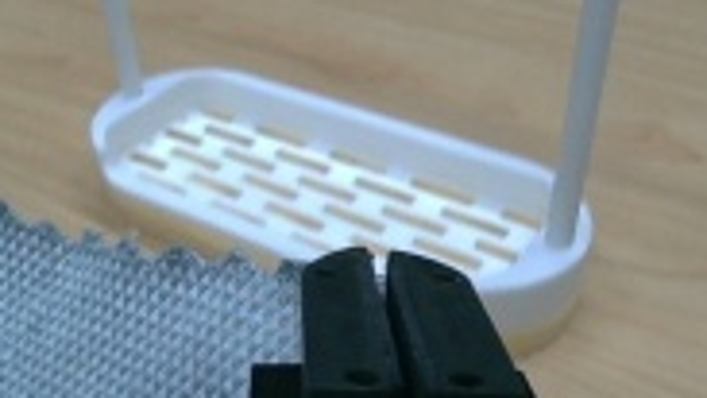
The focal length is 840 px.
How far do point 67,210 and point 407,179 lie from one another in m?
0.116

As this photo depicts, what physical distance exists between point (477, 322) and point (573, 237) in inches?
5.50

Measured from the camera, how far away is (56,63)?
1.226 ft

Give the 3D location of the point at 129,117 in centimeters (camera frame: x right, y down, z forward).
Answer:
(-7.6, -2.7, 28.6)

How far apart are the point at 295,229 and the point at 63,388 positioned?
0.375ft

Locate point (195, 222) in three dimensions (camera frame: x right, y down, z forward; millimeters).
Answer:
(-48, 7, 253)

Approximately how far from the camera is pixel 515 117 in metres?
0.329

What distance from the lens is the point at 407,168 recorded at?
27.7 centimetres

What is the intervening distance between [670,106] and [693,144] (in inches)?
1.07

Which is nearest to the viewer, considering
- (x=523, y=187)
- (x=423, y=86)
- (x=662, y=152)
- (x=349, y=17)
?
(x=523, y=187)

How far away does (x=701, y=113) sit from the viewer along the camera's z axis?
0.329 metres

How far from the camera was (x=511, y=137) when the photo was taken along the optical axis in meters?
0.317

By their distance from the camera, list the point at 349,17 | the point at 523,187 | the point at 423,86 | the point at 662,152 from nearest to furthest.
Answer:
the point at 523,187, the point at 662,152, the point at 423,86, the point at 349,17

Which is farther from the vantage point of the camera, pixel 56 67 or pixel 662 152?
pixel 56 67

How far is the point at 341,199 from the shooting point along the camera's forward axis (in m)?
0.265

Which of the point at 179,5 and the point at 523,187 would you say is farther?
the point at 179,5

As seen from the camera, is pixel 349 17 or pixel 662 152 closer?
pixel 662 152

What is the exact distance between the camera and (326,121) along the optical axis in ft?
0.951

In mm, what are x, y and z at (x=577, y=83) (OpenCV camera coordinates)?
(50, -26, 198)

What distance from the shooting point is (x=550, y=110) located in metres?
0.334

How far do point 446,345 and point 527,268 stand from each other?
0.450 feet

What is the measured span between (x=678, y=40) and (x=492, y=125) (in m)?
0.111

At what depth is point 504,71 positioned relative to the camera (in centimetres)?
35.9
